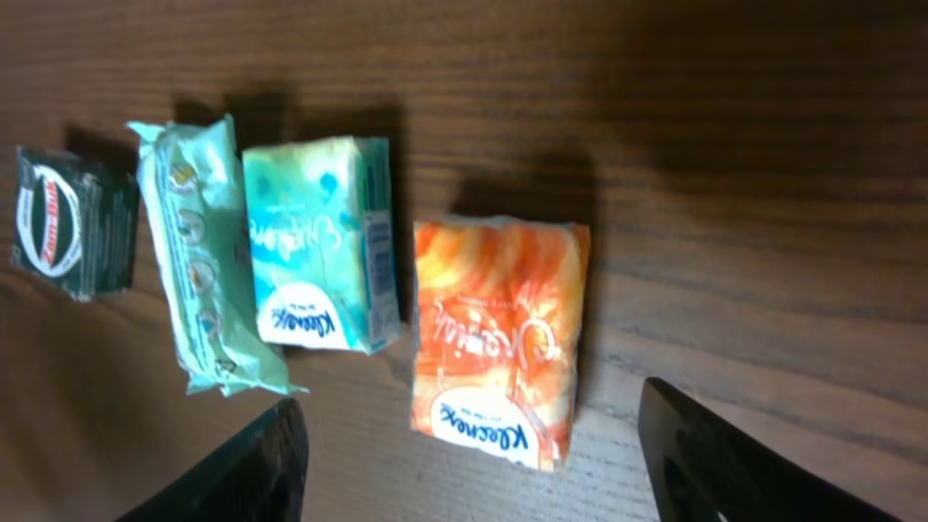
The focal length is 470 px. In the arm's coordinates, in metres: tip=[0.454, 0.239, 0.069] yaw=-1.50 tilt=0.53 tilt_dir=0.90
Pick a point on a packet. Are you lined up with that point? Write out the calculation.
Packet: at (189, 164)
Going straight down, the gripper lands at: (519, 370)
Offset right in the image ~ -0.120 m
Offset up in the image ~ 0.063 m
Image right, in the arm's axes = (cos(yaw), sin(yaw)) = (cos(-1.50), sin(-1.50)) = (0.071, -0.997)
Image up, in the arm's axes = (-sin(yaw), cos(yaw)) = (0.997, 0.071)
Move = offset right * image right + offset up * image up = -0.120 * (0.071, -0.997) + 0.063 * (0.997, 0.071) = (0.054, 0.124) m
Goal = tip + move = (0.454, 0.239) + (0.054, 0.124) = (0.508, 0.363) m
Distance to move = sqrt(0.054**2 + 0.124**2) = 0.135 m
Lined up (within 0.02 m)? 0.135 >= 0.02, so no
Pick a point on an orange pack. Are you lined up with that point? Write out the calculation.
Orange pack: at (500, 266)
Going straight down, the gripper lands at: (519, 370)
Offset right in the image ~ -0.006 m
Offset up in the image ~ 0.029 m
Image right, in the arm's axes = (cos(yaw), sin(yaw)) = (cos(-1.50), sin(-1.50)) = (0.071, -0.997)
Image up, in the arm's axes = (-sin(yaw), cos(yaw)) = (0.997, 0.071)
Move = offset right * image right + offset up * image up = -0.006 * (0.071, -0.997) + 0.029 * (0.997, 0.071) = (0.028, 0.008) m
Goal = tip + move = (0.454, 0.239) + (0.028, 0.008) = (0.482, 0.247) m
Distance to move = sqrt(0.028**2 + 0.008**2) = 0.029 m
Lined up (within 0.02 m)? 0.029 >= 0.02, so no
